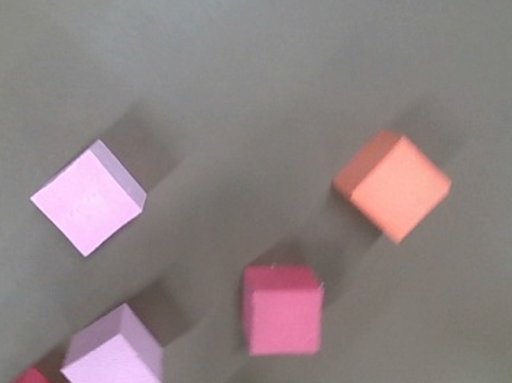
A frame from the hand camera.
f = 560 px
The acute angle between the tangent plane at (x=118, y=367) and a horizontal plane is 1°.
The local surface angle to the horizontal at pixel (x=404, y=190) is 1°.
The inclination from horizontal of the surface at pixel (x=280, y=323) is 2°.
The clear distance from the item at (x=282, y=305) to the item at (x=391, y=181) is 7 cm.
